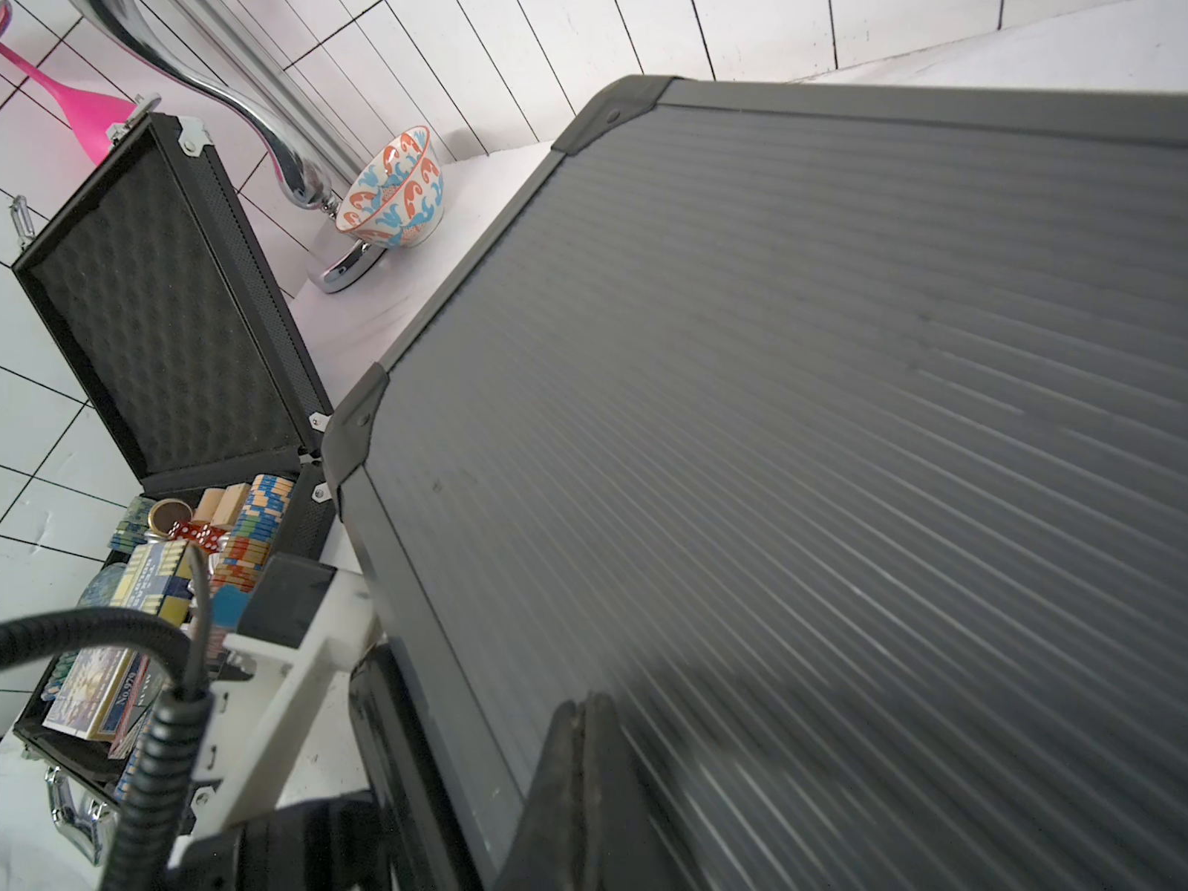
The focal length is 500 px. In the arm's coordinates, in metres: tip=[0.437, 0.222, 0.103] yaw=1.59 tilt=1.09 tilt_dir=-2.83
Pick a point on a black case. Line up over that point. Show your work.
Black case: at (175, 309)
Going straight down, the gripper lands at: (622, 739)
Gap right in the image ≈ -0.353 m
Gap up in the image ≈ 0.273 m
Image right, in the arm's axes = (cos(yaw), sin(yaw)) = (cos(1.59), sin(1.59)) = (-0.019, 1.000)
Image up, in the arm's axes = (-sin(yaw), cos(yaw)) = (-1.000, -0.019)
Move = gap right × image right + gap up × image up = -0.353 × (-0.019, 1.000) + 0.273 × (-1.000, -0.019) = (-0.266, -0.358) m
Target = tip + move = (0.437, 0.222) + (-0.266, -0.358) = (0.171, -0.136) m
Distance to move = √((-0.266)² + (-0.358)²) = 0.446 m
Lined up before the move (within 0.02 m)? 0.446 ≥ 0.02, so no
